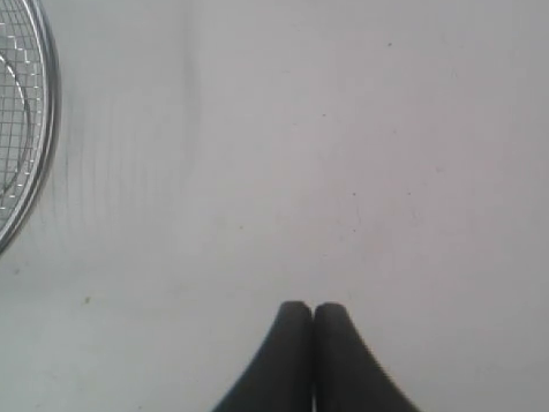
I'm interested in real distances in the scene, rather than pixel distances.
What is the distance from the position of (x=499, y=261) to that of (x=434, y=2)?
0.134m

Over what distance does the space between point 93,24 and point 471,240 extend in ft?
0.746

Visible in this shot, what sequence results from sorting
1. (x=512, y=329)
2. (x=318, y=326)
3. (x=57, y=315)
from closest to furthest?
(x=318, y=326) < (x=512, y=329) < (x=57, y=315)

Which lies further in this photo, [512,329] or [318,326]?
[512,329]

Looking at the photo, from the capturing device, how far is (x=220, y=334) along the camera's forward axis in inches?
11.62

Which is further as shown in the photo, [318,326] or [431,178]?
[431,178]

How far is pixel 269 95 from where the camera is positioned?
0.297 meters

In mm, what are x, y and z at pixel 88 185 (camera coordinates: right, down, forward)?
(-98, -11, 310)

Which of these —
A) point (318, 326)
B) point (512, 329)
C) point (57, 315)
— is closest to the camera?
point (318, 326)

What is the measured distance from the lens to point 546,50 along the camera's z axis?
0.907 feet

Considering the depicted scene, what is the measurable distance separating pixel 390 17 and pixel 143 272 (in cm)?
18.3

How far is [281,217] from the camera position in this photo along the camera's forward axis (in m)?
0.293

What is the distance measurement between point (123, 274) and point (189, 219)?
0.045 metres

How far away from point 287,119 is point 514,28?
12.2 centimetres

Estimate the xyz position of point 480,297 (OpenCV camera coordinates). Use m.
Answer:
(0.102, 0.045, 0.276)

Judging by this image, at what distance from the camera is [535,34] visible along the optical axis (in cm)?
27.7

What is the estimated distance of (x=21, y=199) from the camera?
239mm

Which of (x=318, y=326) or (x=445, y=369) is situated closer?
(x=318, y=326)

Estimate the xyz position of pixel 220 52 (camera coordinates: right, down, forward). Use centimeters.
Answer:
(-2.8, -8.1, 30.2)

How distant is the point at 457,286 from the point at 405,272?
0.086 ft

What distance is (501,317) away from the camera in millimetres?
274

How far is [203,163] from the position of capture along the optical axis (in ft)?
0.987

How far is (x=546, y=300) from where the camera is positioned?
271mm
